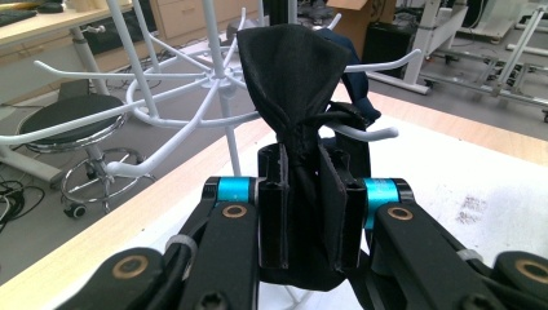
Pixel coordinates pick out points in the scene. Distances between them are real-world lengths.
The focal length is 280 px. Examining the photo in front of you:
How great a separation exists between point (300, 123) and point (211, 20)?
0.088 meters

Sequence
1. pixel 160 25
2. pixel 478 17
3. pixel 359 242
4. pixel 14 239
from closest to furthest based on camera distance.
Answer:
pixel 359 242
pixel 14 239
pixel 160 25
pixel 478 17

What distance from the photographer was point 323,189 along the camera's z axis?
0.085m

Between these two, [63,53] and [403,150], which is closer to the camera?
[403,150]

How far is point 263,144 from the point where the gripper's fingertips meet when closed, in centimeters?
33.1

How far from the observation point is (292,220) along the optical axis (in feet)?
0.279

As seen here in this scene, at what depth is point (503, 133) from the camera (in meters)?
0.481

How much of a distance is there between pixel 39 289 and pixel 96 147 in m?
0.890

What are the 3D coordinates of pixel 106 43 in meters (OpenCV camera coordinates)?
(-1.317, -0.879, 2.188)

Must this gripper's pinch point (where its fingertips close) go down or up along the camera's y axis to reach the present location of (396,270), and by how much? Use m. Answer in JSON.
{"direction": "down", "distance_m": 0.017}

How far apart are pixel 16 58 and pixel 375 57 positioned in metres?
2.058

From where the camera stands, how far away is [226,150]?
1.522 ft

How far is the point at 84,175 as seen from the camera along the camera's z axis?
1.267 m

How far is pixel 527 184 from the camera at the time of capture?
1.195 ft

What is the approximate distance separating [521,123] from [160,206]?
1.982 m

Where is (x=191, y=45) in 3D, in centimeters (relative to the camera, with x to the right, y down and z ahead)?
(-75.6, -100.4, 256.9)

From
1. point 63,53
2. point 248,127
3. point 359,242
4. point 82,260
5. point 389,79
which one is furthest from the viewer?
point 389,79

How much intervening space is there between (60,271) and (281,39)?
0.362 m

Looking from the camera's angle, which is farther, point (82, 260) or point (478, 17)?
point (478, 17)

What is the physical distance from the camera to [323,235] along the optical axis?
0.278 feet

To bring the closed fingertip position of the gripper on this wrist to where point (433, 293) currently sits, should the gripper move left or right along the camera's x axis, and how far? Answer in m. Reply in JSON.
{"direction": "right", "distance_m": 0.017}

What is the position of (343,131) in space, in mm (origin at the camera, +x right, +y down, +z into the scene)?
(24, -9, 100)

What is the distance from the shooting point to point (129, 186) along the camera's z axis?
1.181 m

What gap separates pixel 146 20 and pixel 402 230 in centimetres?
281.7

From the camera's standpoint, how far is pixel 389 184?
0.260ft

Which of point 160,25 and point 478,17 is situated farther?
point 478,17

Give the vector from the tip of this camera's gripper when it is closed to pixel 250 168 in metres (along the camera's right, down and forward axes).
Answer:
(-0.044, 0.012, 0.285)
